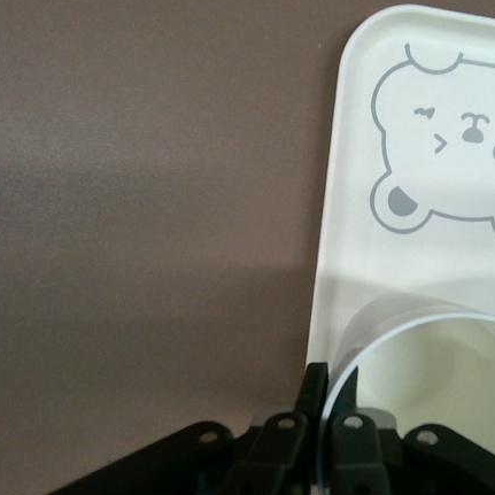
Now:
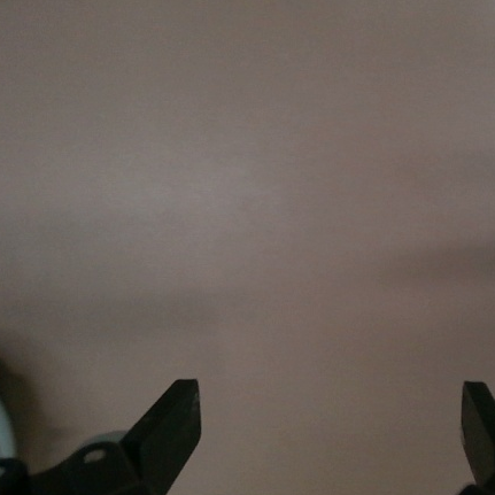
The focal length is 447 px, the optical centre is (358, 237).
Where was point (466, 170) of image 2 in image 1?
[32, 32]
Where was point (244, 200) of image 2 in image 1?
out of view
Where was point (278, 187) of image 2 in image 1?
out of view
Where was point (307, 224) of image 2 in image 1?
out of view
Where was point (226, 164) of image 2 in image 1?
out of view
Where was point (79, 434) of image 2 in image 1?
out of view
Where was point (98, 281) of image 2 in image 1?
out of view
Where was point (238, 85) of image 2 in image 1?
out of view
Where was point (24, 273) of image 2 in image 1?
out of view
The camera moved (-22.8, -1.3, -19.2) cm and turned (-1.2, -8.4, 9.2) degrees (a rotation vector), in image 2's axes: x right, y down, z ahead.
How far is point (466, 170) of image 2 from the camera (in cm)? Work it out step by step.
Same point in image 1: (32, 32)
Lens distortion: small
With the camera's turn undone = (32, 32) rotated by (1.2, 8.4, -9.2) degrees = (95, 86)
Disparity in x = 95 - 466 = -371 px
Pixels from centre = 95 - 358 = -263 px
Depth = (focal length · move right - pixels from centre · move ahead) / disparity = (447 · (-22.8) - (-263) · (-19.2)) / (-371) = (-10191.6 - 5049.6) / (-371) = -15241.2 / (-371) = 41.1 cm
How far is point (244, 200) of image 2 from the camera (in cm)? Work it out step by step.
Same point in image 1: out of view, so can't triangulate
Estimated depth ≈ 41.6 cm
